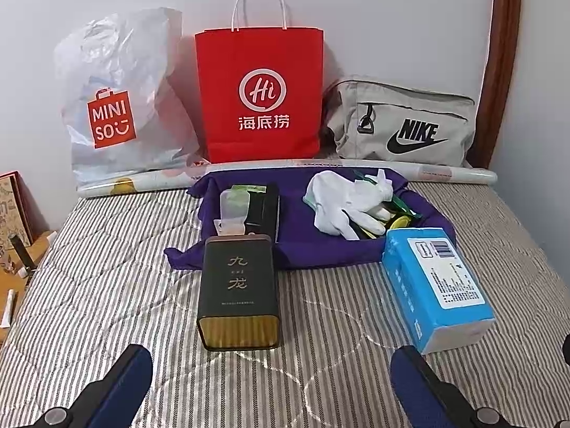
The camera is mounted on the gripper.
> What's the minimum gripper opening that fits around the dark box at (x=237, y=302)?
Approximately 7.6 centimetres.
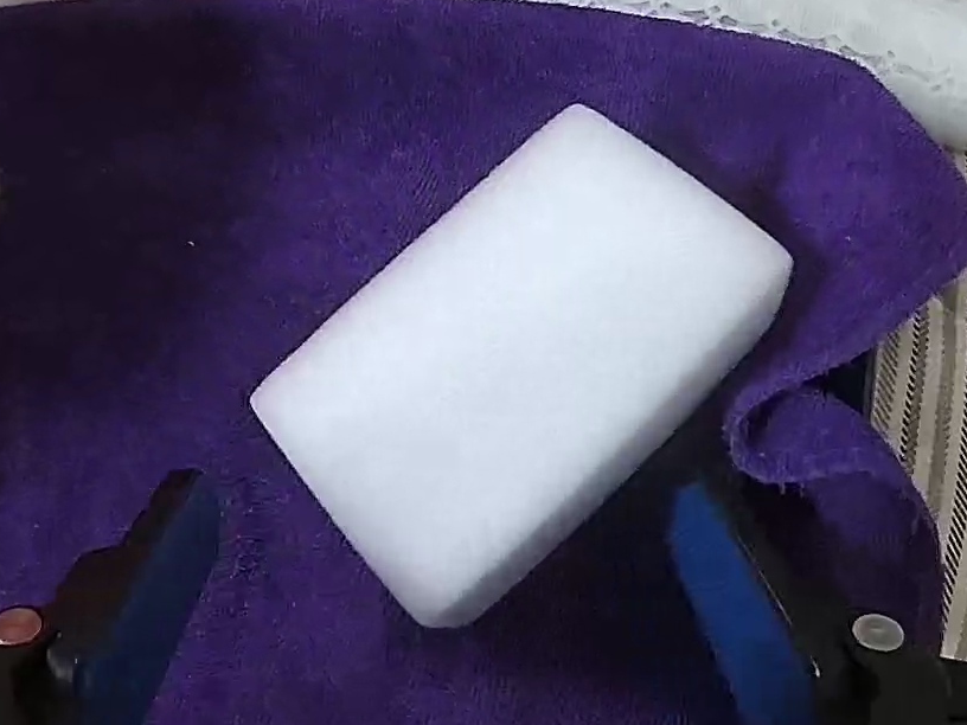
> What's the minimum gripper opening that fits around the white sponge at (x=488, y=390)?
Approximately 5.1 centimetres.
